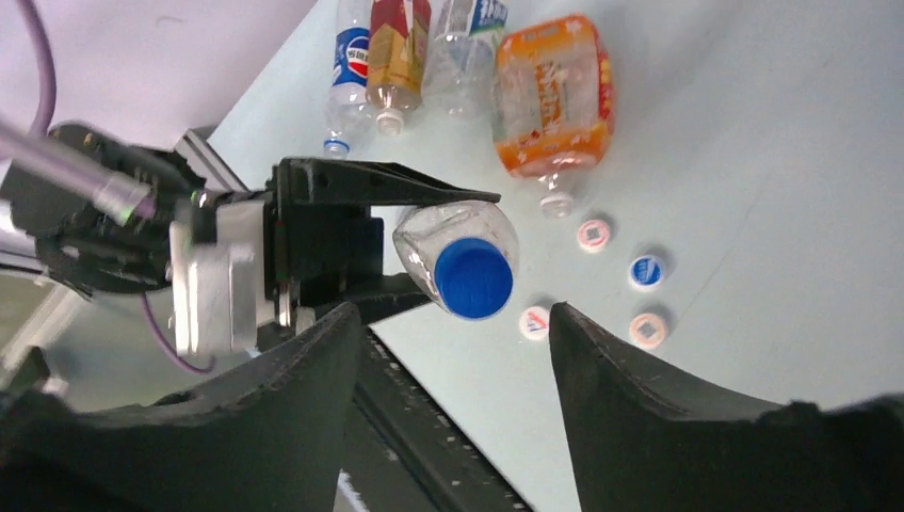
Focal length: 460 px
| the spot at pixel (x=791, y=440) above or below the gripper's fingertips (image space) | below |
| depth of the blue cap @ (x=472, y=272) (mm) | 176 |
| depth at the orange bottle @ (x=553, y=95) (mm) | 447 |
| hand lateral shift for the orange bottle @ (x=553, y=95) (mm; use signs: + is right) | 96 |
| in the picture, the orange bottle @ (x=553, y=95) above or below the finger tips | above |
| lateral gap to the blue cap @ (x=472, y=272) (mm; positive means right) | 7 |
